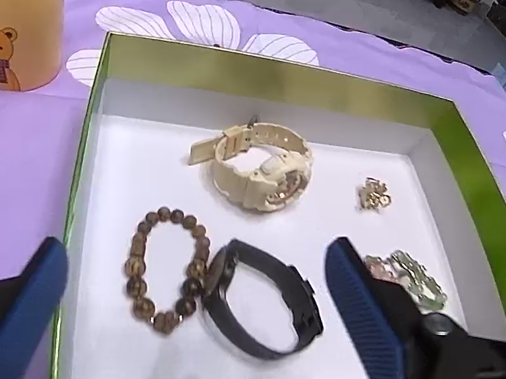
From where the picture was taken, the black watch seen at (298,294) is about 0.211 meters away.
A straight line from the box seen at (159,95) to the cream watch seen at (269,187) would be 0.095 meters long.
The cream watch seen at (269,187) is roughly 0.065 meters across.
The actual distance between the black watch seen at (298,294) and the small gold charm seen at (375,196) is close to 0.107 meters.
